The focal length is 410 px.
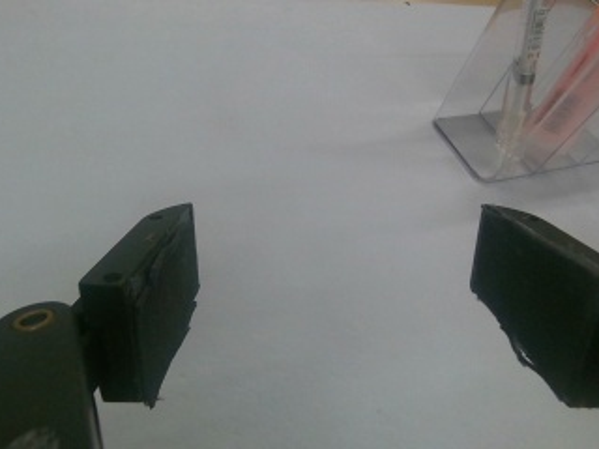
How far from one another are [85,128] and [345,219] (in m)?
0.14

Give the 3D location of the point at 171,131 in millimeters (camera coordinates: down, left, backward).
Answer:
(-50, 69, -215)

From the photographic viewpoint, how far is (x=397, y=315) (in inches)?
6.97

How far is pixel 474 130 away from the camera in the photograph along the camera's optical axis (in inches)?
10.52

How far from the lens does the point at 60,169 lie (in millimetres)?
187

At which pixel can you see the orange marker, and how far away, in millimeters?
[584,64], 194 millimeters

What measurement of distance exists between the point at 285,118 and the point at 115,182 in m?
0.10

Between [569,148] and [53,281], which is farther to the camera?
[569,148]

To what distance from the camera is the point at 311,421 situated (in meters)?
0.14

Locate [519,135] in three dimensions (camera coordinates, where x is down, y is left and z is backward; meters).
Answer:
(-0.048, -0.118, -0.219)

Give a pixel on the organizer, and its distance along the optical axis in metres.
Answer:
(553, 92), 0.211 metres

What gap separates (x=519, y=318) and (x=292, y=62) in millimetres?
237

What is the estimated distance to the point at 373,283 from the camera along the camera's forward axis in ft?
0.60

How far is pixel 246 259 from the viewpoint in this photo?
0.18 metres

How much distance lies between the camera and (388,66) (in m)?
0.30

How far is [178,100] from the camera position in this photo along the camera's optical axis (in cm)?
23.1

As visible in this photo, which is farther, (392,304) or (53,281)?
(392,304)

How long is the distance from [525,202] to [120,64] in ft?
0.83

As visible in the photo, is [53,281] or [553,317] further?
[53,281]
